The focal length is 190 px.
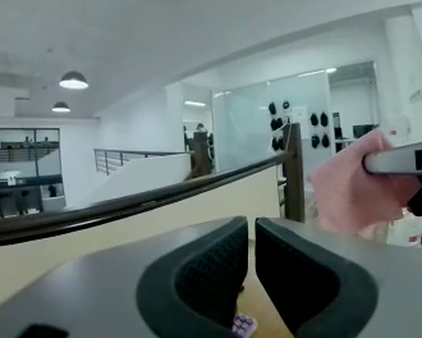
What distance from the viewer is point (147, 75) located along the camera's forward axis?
3243 mm

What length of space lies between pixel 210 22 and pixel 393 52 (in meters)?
2.801

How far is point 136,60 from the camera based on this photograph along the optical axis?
11.197 ft

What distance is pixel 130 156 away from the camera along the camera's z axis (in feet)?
15.218

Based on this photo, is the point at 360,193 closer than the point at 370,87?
Yes

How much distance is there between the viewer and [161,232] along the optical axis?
70.8 cm

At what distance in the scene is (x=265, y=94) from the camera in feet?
12.551

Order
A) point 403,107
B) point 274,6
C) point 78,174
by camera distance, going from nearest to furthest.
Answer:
point 274,6
point 403,107
point 78,174

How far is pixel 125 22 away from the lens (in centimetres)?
286.0

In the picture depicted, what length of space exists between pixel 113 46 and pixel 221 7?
285.7cm

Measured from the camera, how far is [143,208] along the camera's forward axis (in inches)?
26.46

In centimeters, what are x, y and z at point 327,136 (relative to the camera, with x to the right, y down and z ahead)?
(216.1, -53.8, 312.2)

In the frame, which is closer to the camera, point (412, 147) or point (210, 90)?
point (412, 147)

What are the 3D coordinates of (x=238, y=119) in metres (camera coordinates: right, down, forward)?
(0.631, -1.147, 4.374)

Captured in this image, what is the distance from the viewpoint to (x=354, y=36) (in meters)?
2.204

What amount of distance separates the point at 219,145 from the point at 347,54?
339.9cm

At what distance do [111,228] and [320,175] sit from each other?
60.0 centimetres

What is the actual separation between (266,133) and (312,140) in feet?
3.288

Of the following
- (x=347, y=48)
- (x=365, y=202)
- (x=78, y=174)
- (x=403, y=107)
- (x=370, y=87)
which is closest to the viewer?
(x=365, y=202)

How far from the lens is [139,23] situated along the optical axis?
9.782 ft

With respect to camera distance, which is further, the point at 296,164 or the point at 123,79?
the point at 123,79

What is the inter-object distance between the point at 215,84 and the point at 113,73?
255.6 centimetres

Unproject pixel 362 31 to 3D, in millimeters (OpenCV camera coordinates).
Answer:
(2551, -2262, 2077)
